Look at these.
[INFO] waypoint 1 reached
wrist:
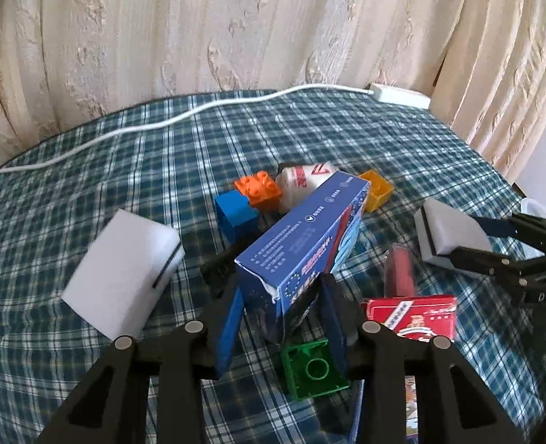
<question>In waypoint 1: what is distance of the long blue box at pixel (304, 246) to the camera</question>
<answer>Approximately 99 mm</answer>
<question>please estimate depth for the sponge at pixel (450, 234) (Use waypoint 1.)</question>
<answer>Approximately 155 mm</answer>
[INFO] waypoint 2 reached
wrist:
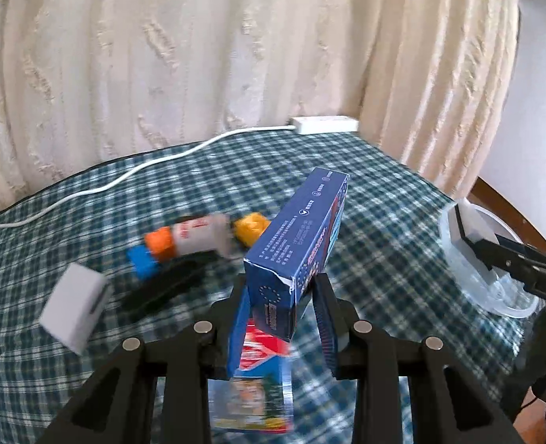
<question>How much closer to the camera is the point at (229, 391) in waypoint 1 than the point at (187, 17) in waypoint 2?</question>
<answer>152 mm</answer>
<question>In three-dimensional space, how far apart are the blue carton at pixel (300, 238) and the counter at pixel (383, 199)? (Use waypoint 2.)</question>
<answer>Approximately 305 mm</answer>
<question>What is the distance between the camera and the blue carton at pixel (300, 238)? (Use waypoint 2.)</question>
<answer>Approximately 102 mm</answer>
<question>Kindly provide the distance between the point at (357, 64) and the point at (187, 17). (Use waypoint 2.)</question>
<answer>Approximately 392 mm</answer>
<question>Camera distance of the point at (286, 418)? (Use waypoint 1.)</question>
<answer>Approximately 107 mm</answer>
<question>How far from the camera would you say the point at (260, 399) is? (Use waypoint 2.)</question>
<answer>Approximately 133 mm</answer>
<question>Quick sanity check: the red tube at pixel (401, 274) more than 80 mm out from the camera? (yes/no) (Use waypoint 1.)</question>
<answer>Yes</answer>
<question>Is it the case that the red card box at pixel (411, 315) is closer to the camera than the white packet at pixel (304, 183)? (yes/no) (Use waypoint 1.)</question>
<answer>Yes</answer>
